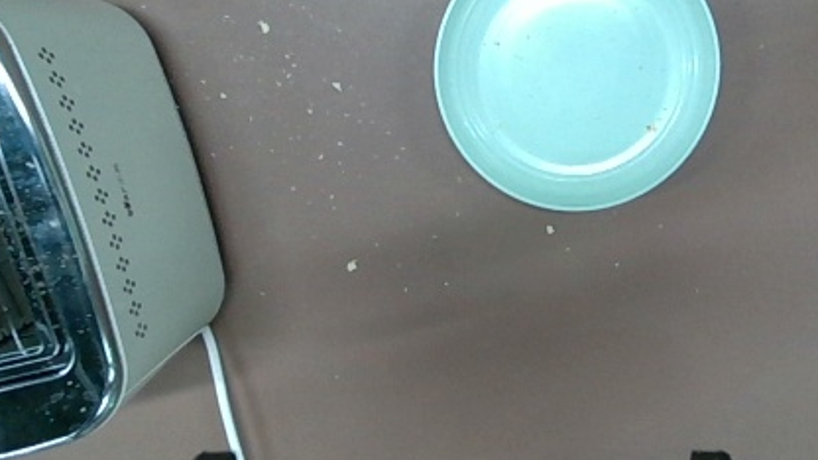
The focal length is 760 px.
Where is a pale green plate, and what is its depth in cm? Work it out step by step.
Pixel: (577, 63)
Opposite edges: (433, 67), (720, 67)
Size in the image = 720 - 433 = 287 px
True size ≈ 20.1 cm
Distance from the camera = focal length · true size / size in the image = 760 · 20.1 / 287 = 53.2 cm
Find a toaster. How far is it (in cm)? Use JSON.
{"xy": [95, 211], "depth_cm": 40.4}
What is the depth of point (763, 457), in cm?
61.1
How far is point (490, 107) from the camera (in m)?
0.55
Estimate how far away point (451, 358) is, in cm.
59.0
